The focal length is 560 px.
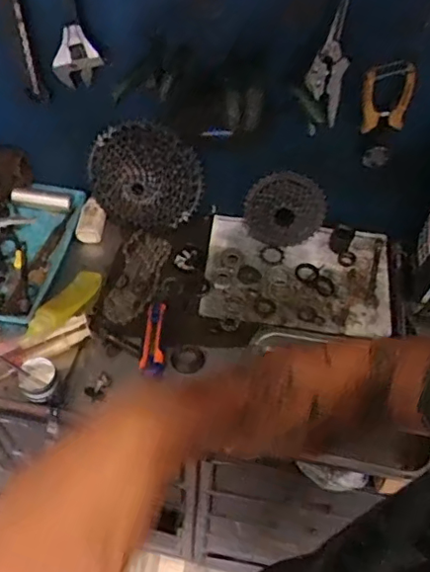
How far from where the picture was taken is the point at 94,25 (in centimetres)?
74.7

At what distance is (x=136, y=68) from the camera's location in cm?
79.4

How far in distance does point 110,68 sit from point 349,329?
0.529 m

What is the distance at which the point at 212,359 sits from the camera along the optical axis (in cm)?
85.9

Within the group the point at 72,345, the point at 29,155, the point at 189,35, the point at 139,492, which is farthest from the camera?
the point at 29,155

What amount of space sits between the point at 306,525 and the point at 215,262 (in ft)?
1.714

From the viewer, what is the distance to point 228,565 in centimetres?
142.7

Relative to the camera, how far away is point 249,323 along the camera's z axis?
0.878 m

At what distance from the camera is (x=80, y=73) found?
81.0 centimetres

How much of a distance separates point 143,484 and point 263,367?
0.581m

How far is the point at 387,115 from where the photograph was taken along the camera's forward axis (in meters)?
0.799

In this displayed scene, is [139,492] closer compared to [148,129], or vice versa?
[139,492]

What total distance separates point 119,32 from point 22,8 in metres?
0.140

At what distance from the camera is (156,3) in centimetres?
68.0

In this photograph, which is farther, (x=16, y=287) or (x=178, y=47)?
(x=16, y=287)

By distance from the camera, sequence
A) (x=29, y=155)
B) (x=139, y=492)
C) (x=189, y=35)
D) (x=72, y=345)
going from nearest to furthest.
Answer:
1. (x=139, y=492)
2. (x=189, y=35)
3. (x=72, y=345)
4. (x=29, y=155)

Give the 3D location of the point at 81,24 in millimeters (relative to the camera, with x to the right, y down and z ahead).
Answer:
(-181, -353, 756)

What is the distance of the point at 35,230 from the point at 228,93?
0.423 m

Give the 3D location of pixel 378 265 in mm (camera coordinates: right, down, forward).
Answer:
(270, -34, 971)

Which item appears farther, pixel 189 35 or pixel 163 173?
pixel 163 173

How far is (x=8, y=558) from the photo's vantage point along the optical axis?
0.843 ft

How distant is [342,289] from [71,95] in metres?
0.528

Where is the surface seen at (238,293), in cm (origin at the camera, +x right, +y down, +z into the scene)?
(3.6, 1.4, 91.4)
